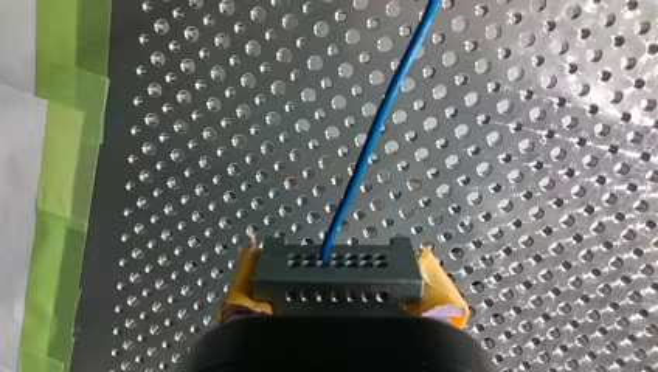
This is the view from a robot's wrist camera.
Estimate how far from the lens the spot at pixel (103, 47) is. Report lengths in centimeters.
30.5cm
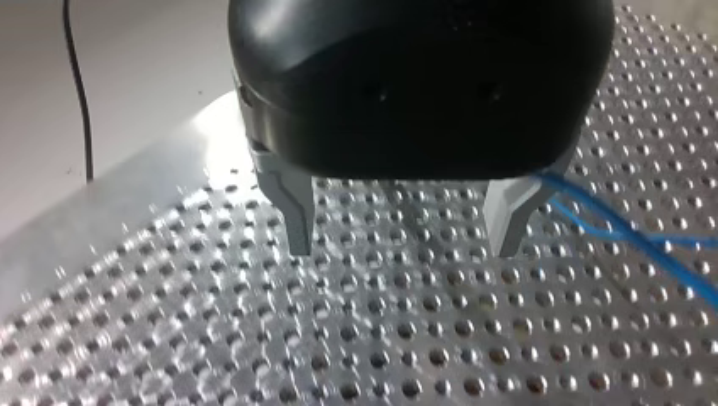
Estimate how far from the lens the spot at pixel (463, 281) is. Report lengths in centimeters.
27.2cm
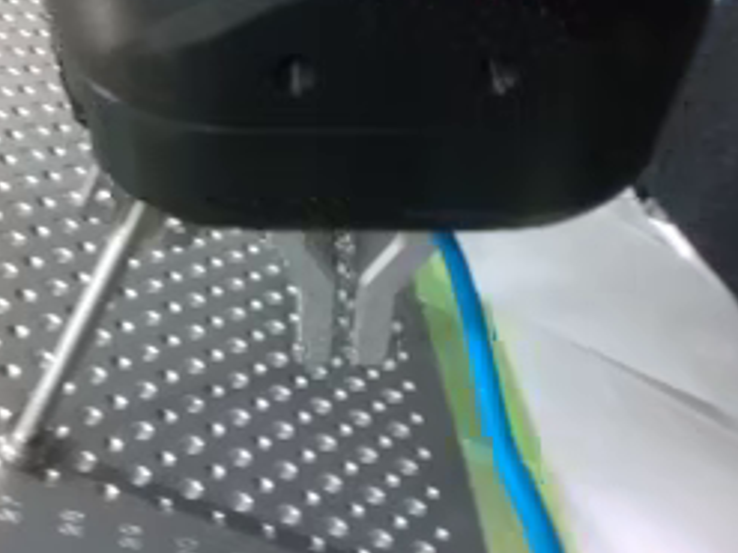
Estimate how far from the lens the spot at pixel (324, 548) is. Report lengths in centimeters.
33.2cm
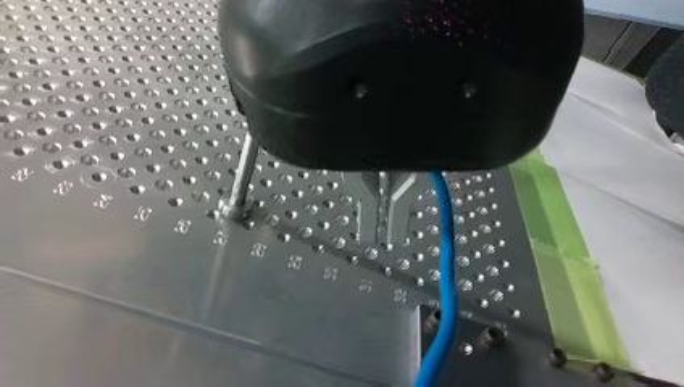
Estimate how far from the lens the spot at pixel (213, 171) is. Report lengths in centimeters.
28.8cm
